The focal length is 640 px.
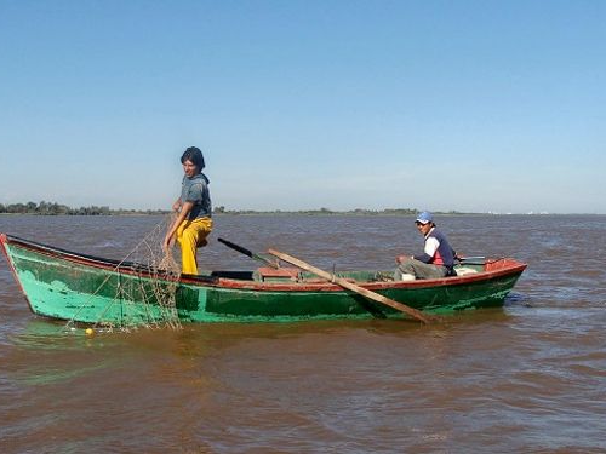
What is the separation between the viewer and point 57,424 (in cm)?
495

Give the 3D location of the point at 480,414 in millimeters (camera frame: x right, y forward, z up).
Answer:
(1477, 5346, -1565)

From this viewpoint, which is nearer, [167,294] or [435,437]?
[435,437]

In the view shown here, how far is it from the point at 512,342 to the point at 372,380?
2789 mm

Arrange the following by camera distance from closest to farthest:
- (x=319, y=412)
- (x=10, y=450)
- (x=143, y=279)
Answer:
(x=10, y=450), (x=319, y=412), (x=143, y=279)

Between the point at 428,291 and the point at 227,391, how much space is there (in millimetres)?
4479

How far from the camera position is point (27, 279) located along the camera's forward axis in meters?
8.16

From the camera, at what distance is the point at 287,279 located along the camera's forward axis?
33.7 ft

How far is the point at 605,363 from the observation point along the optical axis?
706 cm

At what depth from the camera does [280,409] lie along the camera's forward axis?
5364 millimetres

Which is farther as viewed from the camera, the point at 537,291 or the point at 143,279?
the point at 537,291

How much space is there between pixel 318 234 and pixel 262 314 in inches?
1160

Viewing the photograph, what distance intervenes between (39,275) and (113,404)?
333cm

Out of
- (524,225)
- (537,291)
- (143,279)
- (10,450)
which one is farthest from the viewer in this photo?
(524,225)

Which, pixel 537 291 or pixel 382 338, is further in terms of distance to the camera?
pixel 537 291

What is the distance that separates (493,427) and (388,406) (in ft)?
2.97

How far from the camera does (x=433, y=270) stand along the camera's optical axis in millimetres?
9862

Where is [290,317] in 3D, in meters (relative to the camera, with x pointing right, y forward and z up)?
(-0.18, 8.99, -1.28)

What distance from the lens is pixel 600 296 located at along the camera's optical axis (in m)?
12.2

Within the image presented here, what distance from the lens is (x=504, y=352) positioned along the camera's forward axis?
7665mm

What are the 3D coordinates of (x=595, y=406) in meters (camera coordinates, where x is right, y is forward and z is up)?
(2.53, 5.59, -1.55)

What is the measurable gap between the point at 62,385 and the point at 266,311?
3360 millimetres

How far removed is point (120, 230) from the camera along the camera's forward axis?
42623 millimetres
